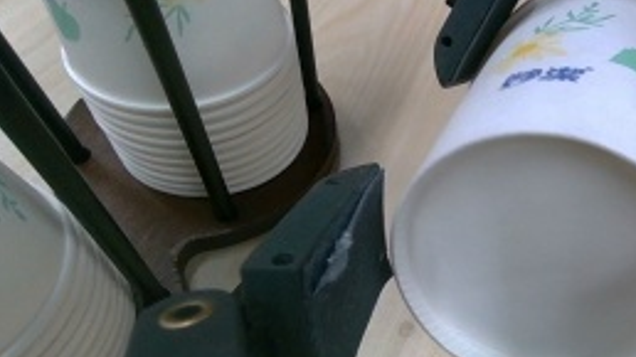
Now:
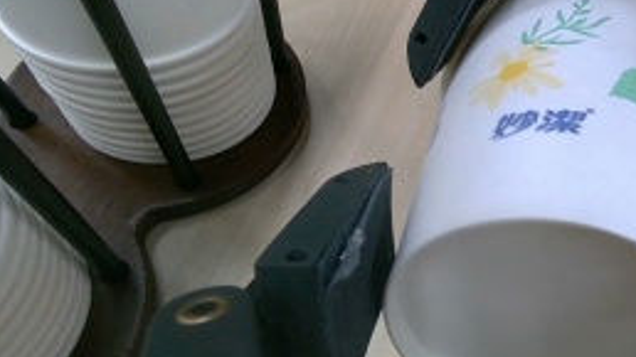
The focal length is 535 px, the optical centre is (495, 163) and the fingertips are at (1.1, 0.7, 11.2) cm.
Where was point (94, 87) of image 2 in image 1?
[147, 125]
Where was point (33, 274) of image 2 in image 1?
[88, 302]
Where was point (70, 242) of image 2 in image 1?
[120, 270]
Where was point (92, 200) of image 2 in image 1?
[138, 231]
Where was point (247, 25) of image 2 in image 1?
[286, 68]
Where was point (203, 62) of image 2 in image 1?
[246, 102]
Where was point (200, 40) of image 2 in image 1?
[245, 82]
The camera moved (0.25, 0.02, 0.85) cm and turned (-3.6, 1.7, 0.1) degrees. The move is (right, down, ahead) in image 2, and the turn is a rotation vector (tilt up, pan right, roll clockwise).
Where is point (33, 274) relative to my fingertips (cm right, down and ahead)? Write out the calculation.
Match in image 1: (88, 302)
Lens distortion: small
Corrected for the turn = (88, 302) rotated by (3.6, -1.7, -0.1) degrees = (69, 270)
Disparity in x = 69 − 33 = 36 px
Pixels from centre = 69 − 495 = -426 px
Depth = (focal length × move right − pixels from centre × move ahead) / disparity = (535 × 0.25 − (-426) × 0.85) / 36 = (133.75 − (-362.1)) / 36 = 495.85 / 36 = 13.8 cm
Right of the camera ≈ -12.1 cm
Down from the camera ≈ 2.9 cm
From the fingertips = (right, down, depth) − fingertips = (-12.1, 2.9, 13.8) − (1.1, 0.7, 11.2) = (-13.2, 2.2, 2.6) cm
Between the fingers? no
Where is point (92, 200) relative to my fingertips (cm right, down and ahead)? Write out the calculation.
Match in image 1: (138, 231)
Lens distortion: small
Corrected for the turn = (138, 231) rotated by (3.6, -1.7, -0.1) degrees = (117, 199)
Disparity in x = 117 − 92 = 25 px
Pixels from centre = 117 − 495 = -378 px
Depth = (focal length × move right − pixels from centre × move ahead) / disparity = (535 × 0.25 − (-378) × 0.85) / 25 = (133.75 − (-321.3)) / 25 = 455.05 / 25 = 18.2 cm
Right of the camera ≈ -13.9 cm
Down from the camera ≈ 1.3 cm
From the fingertips = (right, down, depth) − fingertips = (-13.9, 1.3, 18.2) − (1.1, 0.7, 11.2) = (-15.0, 0.6, 7.0) cm
Between the fingers? no
